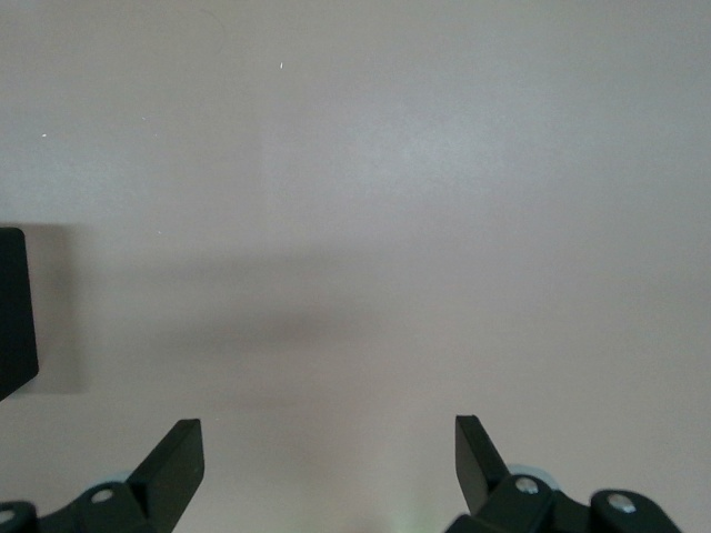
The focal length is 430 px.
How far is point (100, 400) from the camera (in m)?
0.653
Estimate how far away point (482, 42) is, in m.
0.559
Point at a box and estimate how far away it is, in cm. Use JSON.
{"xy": [12, 312], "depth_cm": 57.3}
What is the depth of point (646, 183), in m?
0.588
